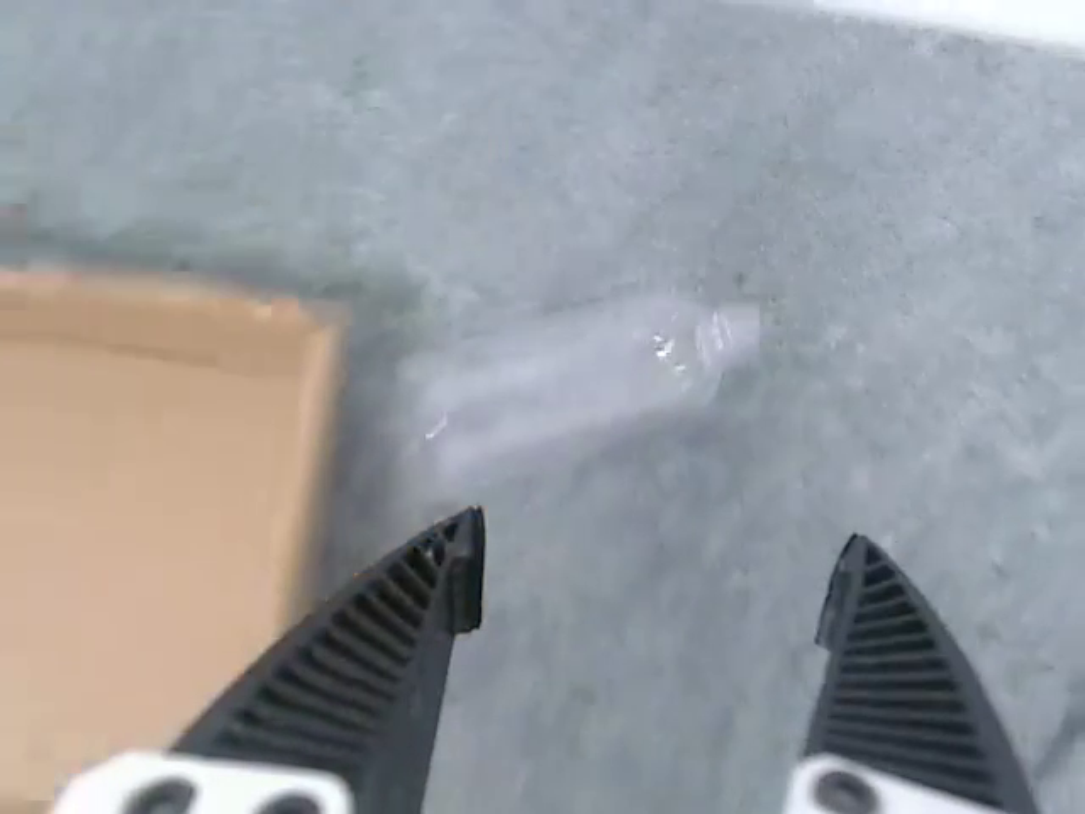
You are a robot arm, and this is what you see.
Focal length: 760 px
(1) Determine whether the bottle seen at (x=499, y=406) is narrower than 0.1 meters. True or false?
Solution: True
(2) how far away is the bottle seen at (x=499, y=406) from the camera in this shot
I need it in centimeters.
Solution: 24.6
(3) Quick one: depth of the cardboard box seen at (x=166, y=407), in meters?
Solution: 0.231
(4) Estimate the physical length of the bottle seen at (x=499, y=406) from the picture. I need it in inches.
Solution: 5.0
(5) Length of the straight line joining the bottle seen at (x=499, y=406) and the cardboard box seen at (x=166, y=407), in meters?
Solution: 0.100
